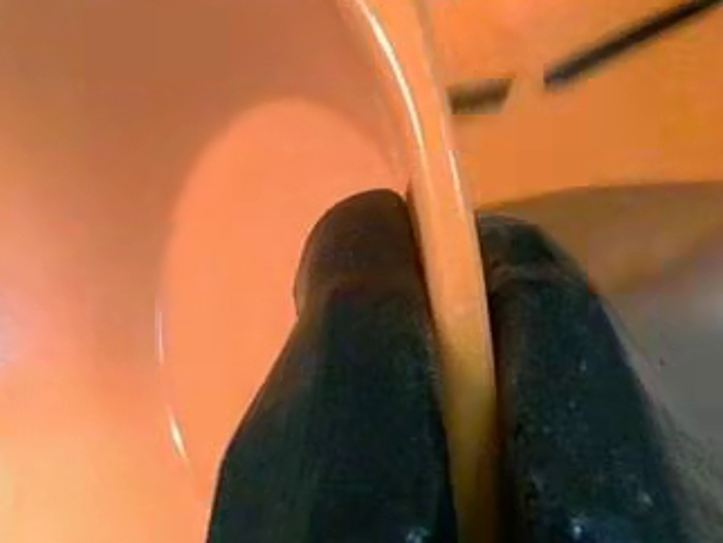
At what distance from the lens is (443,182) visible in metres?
0.070

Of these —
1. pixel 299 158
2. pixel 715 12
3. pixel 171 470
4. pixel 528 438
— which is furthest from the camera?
pixel 715 12

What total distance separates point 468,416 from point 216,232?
0.113 metres

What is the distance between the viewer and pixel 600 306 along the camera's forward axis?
2.84 inches

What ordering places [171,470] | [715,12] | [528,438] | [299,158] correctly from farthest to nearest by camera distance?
[715,12]
[171,470]
[299,158]
[528,438]

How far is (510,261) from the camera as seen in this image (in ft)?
0.243

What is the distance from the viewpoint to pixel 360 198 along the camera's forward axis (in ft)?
0.276

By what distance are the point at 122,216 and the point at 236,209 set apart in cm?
3.8

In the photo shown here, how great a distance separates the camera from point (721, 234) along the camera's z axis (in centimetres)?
21.3

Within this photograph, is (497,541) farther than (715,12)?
No

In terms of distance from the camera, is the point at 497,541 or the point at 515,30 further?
the point at 515,30

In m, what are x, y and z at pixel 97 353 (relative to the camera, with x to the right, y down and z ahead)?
(-0.057, 0.018, 0.202)

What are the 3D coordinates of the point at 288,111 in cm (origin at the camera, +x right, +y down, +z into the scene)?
(-1.2, -2.6, 14.4)

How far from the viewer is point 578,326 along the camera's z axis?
6.8 cm

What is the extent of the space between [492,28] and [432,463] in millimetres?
314

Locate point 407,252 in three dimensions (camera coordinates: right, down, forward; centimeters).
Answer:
(0.4, -0.2, 7.5)

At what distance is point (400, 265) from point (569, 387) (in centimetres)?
1.7

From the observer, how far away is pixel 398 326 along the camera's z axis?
2.61 inches

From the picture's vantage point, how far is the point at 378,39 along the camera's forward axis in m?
0.072

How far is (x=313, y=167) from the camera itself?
140 mm

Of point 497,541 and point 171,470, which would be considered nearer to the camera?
point 497,541

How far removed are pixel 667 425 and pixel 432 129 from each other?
0.091ft
